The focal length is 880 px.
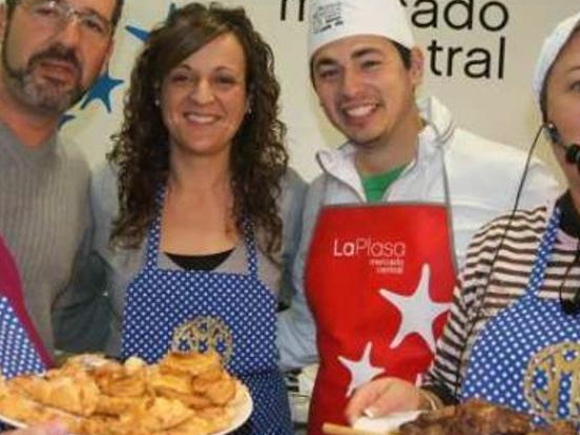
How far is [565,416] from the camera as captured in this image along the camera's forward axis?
1.42 metres

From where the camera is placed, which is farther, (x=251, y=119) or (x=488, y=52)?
(x=488, y=52)

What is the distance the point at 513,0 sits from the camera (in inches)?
113

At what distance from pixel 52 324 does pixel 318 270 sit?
714 millimetres

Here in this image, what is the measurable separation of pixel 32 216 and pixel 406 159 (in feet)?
2.91

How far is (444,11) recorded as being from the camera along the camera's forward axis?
2.88 m

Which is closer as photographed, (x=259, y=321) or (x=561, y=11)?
(x=259, y=321)

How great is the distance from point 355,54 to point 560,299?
0.84 metres

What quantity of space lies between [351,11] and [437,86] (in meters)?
0.88

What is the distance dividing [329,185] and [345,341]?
0.40 m

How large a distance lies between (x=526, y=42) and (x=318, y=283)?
1.27 meters

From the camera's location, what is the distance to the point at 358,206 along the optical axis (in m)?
2.07

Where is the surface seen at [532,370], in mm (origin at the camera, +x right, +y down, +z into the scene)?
(404, 254, 1471)

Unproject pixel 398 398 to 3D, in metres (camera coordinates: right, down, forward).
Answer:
(0.19, 0.32, 1.53)

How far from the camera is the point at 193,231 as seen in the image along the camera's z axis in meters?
2.12

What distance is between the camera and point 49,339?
1996mm

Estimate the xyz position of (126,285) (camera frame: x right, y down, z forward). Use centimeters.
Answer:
(-39, 16, 206)

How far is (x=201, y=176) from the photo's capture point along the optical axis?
2191 mm

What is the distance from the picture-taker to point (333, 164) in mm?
2144

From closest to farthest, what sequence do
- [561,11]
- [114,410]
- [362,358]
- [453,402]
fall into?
[114,410], [453,402], [362,358], [561,11]

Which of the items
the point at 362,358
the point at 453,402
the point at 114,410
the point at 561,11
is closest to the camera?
the point at 114,410

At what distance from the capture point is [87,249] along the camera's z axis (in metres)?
2.19
